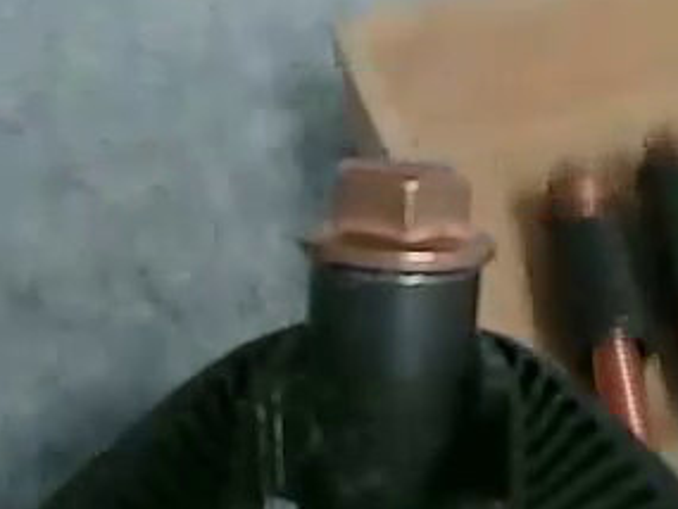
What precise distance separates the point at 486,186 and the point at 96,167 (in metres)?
0.100

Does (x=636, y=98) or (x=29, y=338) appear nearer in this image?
(x=29, y=338)

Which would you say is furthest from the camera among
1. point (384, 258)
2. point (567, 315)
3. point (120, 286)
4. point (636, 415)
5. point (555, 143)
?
point (555, 143)

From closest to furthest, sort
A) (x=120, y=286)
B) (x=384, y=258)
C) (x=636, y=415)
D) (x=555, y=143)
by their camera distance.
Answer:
(x=384, y=258), (x=636, y=415), (x=120, y=286), (x=555, y=143)

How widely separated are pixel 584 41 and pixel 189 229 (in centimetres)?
11.1

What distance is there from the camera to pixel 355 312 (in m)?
0.111

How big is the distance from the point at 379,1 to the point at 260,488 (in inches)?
9.50

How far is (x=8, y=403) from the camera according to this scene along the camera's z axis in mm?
231

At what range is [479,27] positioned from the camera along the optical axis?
0.259 meters

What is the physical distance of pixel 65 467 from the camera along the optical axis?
220mm

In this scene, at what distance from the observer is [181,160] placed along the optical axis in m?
0.281

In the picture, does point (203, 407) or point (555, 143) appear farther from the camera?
point (555, 143)

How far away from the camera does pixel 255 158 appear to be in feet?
0.919

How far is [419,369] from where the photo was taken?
4.40 inches

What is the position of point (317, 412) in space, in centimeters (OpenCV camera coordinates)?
(-0.2, 1.6, 11.4)

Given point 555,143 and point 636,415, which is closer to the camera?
point 636,415

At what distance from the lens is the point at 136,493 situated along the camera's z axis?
99 mm

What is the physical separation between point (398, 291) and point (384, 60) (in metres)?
0.155

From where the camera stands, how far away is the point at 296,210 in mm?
266

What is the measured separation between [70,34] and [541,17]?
143 millimetres

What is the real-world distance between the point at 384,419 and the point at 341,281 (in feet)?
0.048

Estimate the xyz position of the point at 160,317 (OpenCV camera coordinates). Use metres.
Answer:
(-0.039, 0.014, 0.244)

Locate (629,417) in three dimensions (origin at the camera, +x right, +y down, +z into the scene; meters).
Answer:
(0.057, 0.032, 0.209)
